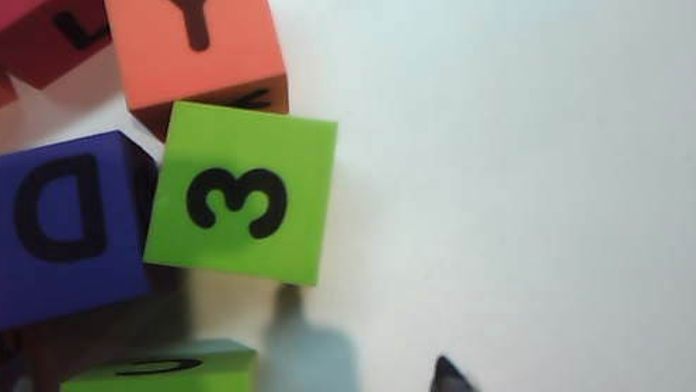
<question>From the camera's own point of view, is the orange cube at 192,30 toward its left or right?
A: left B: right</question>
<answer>A</answer>
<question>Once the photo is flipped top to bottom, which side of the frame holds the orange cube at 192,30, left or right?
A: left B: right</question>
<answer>A</answer>
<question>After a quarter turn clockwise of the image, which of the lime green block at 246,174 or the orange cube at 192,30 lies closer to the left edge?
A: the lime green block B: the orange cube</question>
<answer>A</answer>
